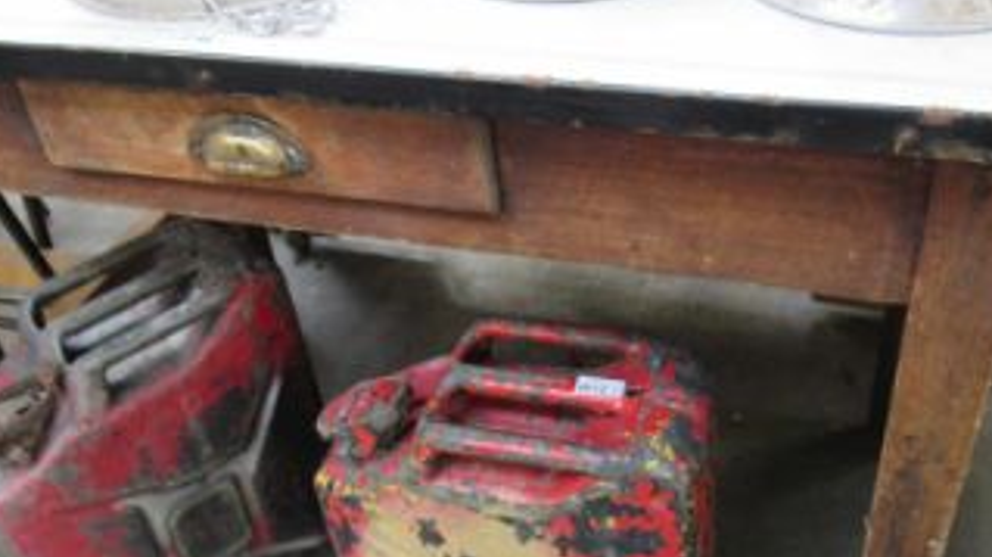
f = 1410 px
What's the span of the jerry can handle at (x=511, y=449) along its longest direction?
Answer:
20 centimetres
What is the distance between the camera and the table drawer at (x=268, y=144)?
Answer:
117 centimetres
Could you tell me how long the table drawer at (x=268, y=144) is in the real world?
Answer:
39 centimetres
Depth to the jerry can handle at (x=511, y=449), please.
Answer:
132 centimetres
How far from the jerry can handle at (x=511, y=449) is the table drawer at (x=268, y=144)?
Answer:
37 centimetres
